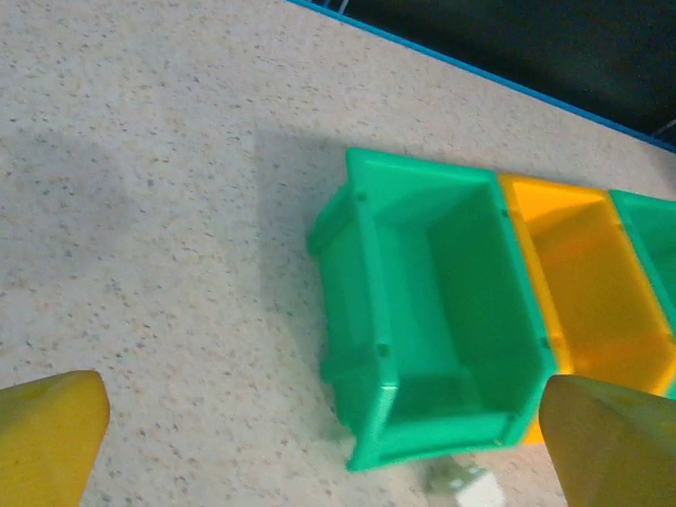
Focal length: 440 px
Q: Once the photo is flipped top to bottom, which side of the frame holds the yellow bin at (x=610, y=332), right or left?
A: Right.
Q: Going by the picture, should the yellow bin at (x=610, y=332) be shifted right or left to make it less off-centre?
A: Left.
